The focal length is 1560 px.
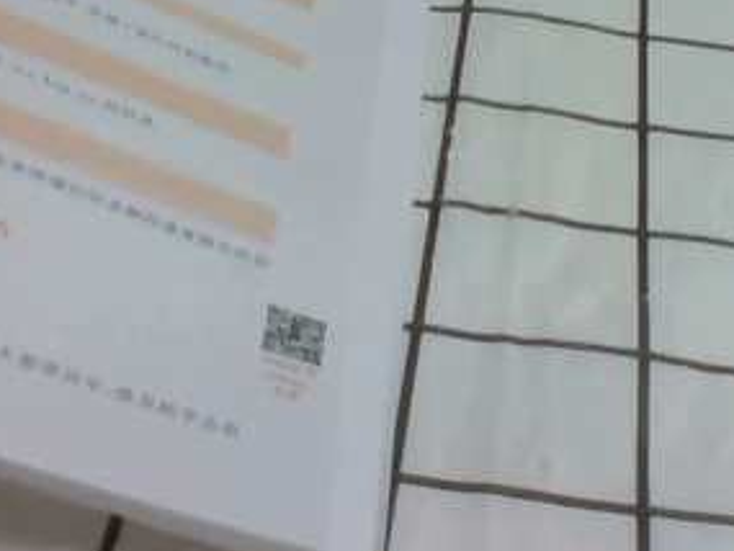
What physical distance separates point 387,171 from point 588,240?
0.050m

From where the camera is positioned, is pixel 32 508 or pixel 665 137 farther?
pixel 665 137

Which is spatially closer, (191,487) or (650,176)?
(191,487)

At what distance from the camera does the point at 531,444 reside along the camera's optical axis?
31.7 cm

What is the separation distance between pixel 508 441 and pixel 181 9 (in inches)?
5.71

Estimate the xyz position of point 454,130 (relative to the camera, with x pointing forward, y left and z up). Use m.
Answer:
(0.384, -0.022, 0.036)

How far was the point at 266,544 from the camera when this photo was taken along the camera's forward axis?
295mm

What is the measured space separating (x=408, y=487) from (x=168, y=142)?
0.099 m

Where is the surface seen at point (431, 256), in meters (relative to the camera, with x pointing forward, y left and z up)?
(0.353, -0.015, 0.004)

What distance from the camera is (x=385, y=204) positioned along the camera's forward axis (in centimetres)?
35.7

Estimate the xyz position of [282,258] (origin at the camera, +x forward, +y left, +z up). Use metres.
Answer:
(0.339, 0.018, 0.004)

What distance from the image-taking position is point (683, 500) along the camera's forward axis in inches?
12.41

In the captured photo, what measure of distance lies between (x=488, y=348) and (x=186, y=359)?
6.4cm

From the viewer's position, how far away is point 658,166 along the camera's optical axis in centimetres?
38.6

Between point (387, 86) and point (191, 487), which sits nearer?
point (191, 487)

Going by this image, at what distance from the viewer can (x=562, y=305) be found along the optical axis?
346 millimetres

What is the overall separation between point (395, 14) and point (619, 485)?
0.500 ft

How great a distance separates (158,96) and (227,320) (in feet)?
0.218

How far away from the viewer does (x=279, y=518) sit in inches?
11.68

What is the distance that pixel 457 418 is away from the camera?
0.320 meters

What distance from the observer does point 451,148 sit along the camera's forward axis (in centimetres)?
37.9
